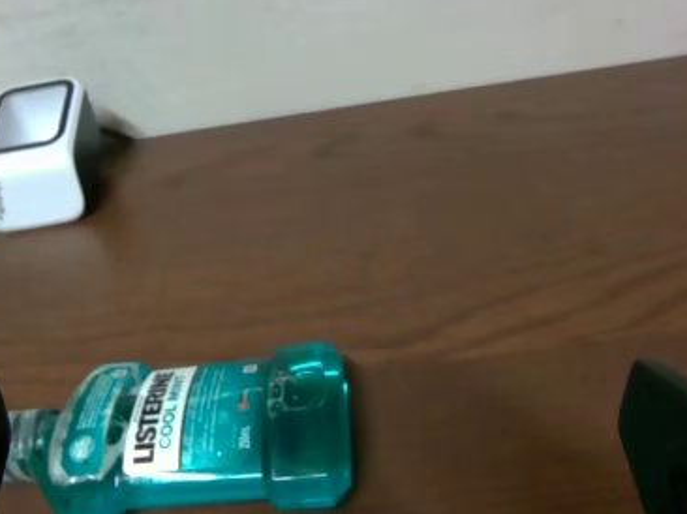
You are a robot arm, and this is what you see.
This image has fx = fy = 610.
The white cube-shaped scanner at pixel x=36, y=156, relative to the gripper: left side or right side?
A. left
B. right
A
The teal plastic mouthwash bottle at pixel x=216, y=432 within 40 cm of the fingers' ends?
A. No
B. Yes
B
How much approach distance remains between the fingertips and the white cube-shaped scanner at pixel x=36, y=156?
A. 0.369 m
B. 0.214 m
A
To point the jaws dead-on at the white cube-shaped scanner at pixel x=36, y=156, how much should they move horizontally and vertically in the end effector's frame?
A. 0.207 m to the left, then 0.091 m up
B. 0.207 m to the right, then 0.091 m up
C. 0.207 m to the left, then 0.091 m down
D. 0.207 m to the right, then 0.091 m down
C
